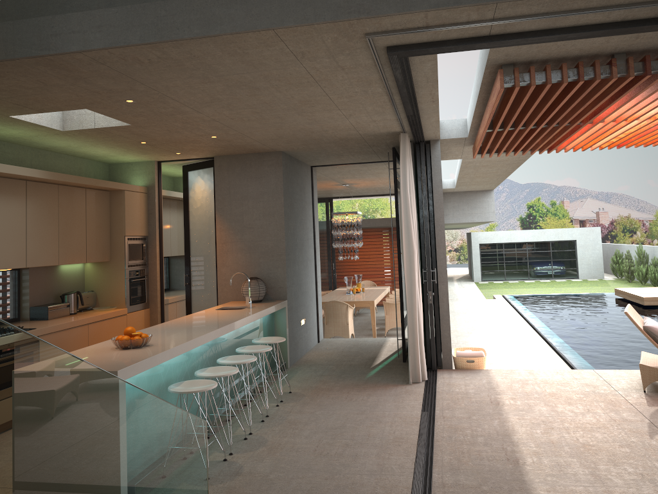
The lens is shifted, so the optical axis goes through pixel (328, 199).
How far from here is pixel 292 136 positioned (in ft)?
22.3

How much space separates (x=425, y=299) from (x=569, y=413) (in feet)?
7.79

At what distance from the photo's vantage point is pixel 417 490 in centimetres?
380

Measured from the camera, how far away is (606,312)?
13691 mm

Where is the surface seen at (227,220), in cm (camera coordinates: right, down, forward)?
(-142, 30, 799)

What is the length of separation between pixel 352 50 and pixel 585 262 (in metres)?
30.5

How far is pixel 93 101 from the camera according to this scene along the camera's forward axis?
191 inches

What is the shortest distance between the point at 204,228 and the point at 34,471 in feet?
24.5

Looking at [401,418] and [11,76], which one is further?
[401,418]

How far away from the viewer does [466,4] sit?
3121 mm

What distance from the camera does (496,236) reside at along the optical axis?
31682mm

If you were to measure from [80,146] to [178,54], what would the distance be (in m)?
3.75

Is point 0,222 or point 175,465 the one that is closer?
point 175,465

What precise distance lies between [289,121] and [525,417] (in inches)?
145

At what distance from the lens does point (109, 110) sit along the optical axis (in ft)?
17.0

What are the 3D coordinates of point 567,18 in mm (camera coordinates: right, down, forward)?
(1427, -1077, 3394)

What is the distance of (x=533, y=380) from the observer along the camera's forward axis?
6.55 m

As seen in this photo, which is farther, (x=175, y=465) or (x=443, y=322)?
(x=443, y=322)

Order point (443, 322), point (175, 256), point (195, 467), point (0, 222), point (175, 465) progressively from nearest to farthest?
1. point (175, 465)
2. point (195, 467)
3. point (0, 222)
4. point (443, 322)
5. point (175, 256)

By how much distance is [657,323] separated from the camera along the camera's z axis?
6.20m

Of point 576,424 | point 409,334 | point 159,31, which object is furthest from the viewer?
point 409,334

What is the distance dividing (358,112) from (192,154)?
120 inches

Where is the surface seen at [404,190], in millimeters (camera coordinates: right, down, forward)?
(899, -110, 6760)
